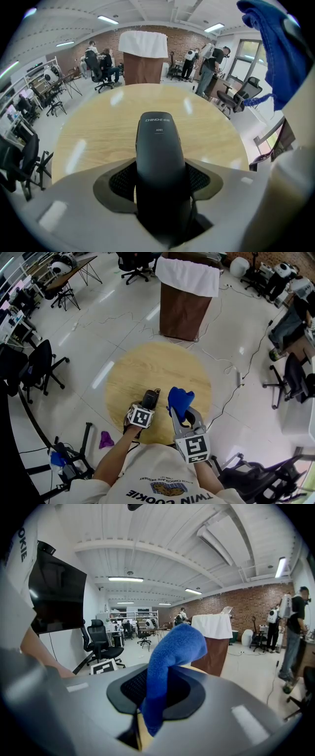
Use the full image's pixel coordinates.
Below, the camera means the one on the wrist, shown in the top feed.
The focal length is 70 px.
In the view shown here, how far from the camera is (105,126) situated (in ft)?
0.582

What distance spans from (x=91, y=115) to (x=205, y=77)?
2229 mm

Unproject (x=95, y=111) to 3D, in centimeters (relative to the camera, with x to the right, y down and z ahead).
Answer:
(-21.9, -4.4, 20.8)

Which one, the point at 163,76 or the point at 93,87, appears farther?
the point at 163,76

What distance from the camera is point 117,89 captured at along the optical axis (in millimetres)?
306

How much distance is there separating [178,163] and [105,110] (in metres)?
0.257

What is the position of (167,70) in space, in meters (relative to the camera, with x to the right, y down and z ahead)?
(0.360, -2.339, 2.844)

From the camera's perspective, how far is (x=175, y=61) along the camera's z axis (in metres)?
2.847

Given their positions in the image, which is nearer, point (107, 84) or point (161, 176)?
point (161, 176)

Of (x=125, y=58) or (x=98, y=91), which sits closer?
(x=125, y=58)

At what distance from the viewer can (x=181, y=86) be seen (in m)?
2.411

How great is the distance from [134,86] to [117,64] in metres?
4.413

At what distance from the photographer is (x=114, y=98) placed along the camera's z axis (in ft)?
0.853

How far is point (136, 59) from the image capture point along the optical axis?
1.762 ft

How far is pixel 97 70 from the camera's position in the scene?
4.034 ft

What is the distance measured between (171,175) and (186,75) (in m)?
3.787

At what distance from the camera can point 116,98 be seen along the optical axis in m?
0.262
